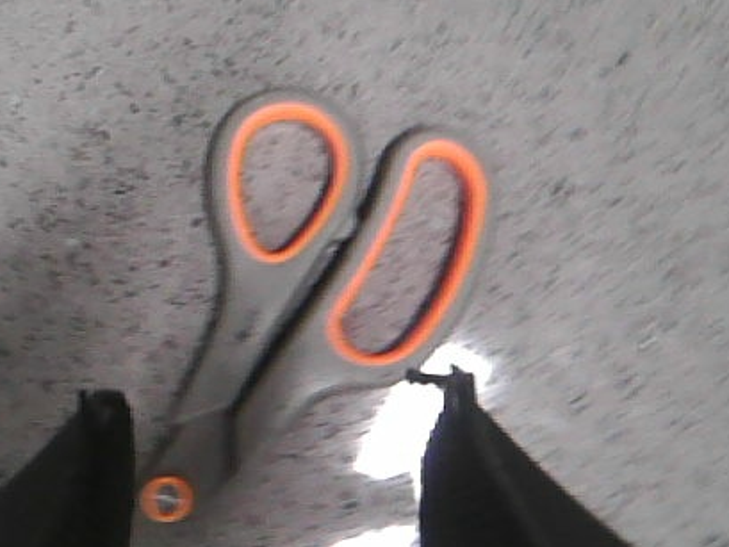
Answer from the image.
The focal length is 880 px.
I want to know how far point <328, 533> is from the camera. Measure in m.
0.229 m
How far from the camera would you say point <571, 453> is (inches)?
9.5 in
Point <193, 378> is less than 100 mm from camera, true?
nope
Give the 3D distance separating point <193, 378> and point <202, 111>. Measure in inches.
2.9 in
